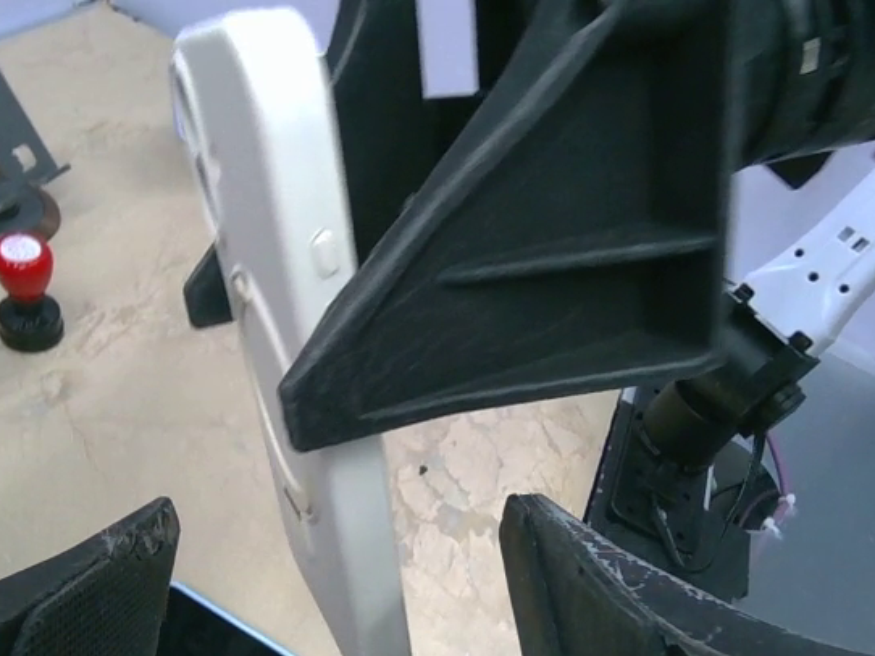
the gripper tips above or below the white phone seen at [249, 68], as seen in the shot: below
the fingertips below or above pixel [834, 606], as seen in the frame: above
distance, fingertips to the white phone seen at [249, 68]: 3 in
